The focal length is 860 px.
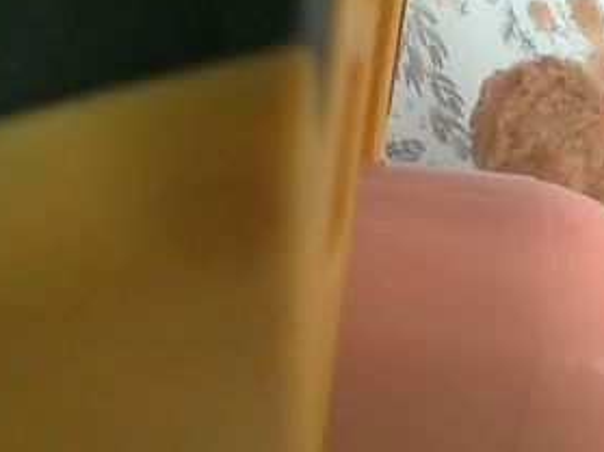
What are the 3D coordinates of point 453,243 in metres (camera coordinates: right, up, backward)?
(0.011, -0.001, -0.062)

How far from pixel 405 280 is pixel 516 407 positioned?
0.012 m

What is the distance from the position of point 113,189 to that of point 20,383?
0.043 ft

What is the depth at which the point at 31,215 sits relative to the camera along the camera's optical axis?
0.132 ft

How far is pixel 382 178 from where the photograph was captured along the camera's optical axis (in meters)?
0.067

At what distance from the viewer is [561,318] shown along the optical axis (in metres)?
0.059

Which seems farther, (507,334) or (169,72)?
(507,334)

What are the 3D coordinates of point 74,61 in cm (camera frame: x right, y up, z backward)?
(-1.0, 0.7, -3.8)

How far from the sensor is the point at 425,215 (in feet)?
0.208

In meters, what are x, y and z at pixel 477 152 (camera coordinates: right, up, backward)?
(0.071, 0.029, -0.340)

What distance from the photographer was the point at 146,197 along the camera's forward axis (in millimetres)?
40

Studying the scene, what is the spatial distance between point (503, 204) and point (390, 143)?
0.342 metres

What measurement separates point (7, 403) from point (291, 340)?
1.5cm

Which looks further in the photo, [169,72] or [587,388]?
[587,388]

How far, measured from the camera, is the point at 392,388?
0.060m

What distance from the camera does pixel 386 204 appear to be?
0.211ft

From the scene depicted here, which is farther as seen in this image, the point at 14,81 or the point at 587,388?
the point at 587,388

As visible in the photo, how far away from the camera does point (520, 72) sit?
0.325 m

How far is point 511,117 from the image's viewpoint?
0.314 m
